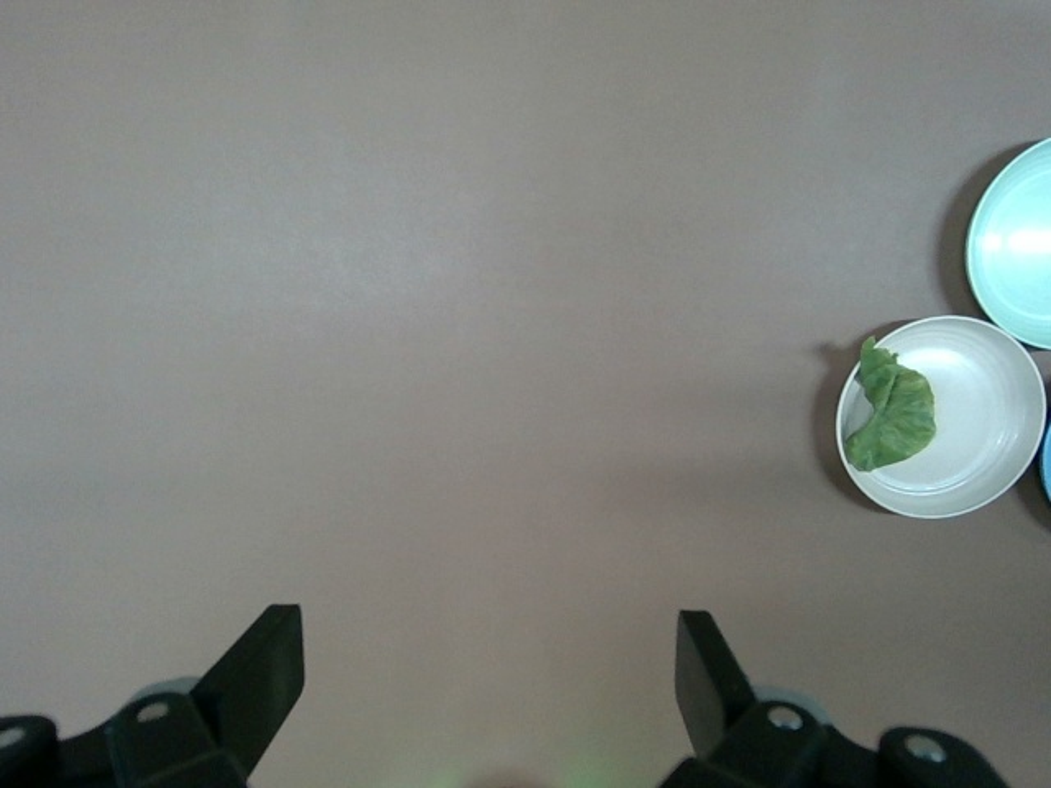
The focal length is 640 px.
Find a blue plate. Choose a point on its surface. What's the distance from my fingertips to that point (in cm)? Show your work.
Where the fingertips would meet: pixel (490, 641), depth ≈ 16.4 cm
Blue plate: pixel (1009, 237), depth ≈ 59.4 cm
Forward = object depth − fingertip depth = 59.4 − 16.4 = 43.0 cm
Right of the fingertips ≈ 46.1 cm
Down from the fingertips ≈ -21.7 cm
Straight-line distance = √(forward² + right² + down²) = √(43.0² + 46.1² + (-21.7)²) = 66.7 cm
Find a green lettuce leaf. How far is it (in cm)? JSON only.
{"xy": [899, 430], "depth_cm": 62.2}
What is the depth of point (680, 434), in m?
0.641
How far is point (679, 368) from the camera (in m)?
0.631
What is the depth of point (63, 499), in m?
0.670
